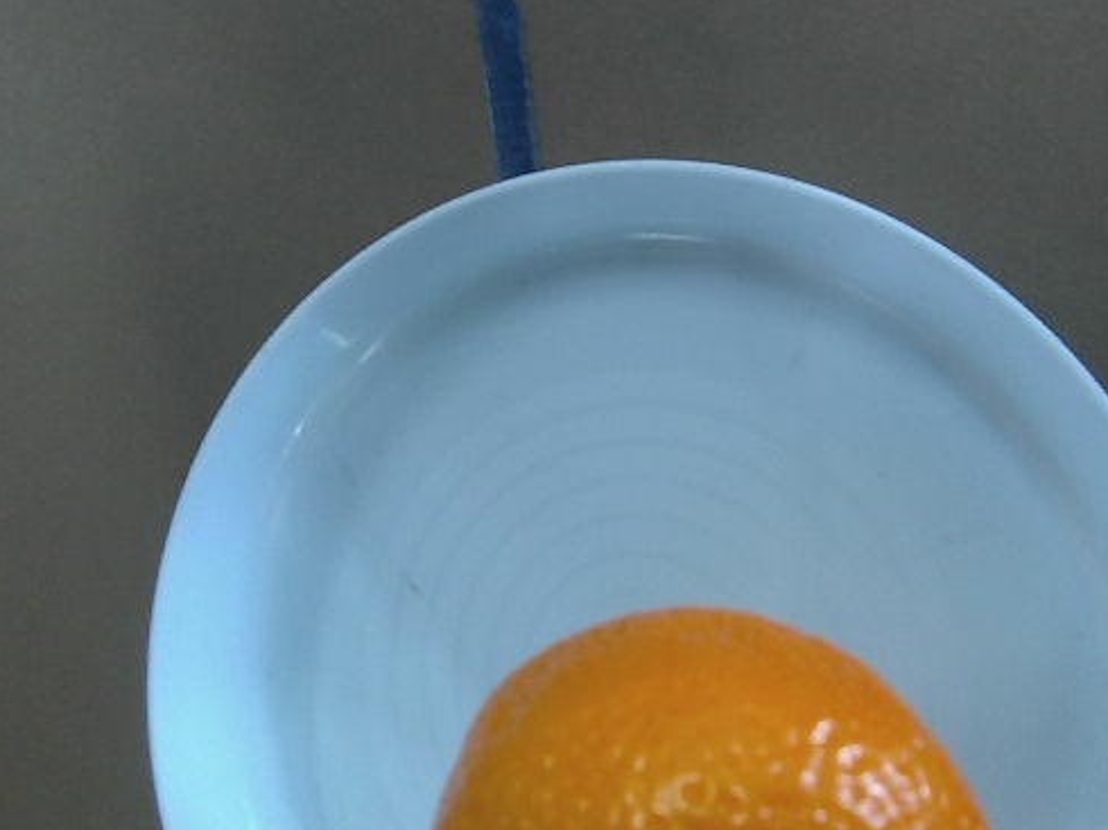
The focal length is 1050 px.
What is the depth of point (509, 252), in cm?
20.1
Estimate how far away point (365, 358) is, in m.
0.211
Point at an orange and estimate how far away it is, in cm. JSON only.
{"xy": [679, 747], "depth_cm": 12.8}
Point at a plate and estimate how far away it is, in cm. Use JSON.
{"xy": [613, 387], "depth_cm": 20.2}
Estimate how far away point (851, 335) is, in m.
0.189
